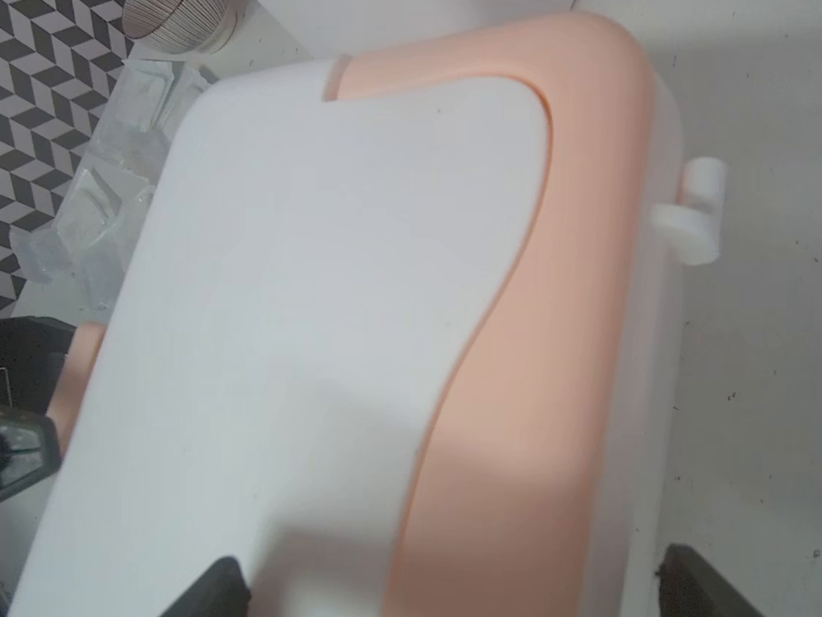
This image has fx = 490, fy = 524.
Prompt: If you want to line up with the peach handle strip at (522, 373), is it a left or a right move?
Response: right

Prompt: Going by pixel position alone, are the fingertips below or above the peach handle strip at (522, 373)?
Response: below

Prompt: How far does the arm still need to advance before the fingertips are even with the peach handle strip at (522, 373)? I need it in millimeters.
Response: 10

